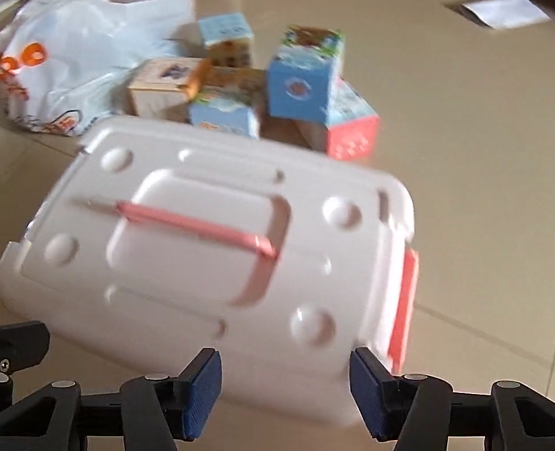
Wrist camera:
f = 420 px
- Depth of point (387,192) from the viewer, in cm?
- 32.5 cm.
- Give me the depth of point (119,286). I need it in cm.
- 28.0 cm.
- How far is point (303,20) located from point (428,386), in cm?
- 86.9 cm.
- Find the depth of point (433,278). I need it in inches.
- 18.3 in.
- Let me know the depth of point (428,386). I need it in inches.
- 3.5 in.
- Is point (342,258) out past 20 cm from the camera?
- Yes.
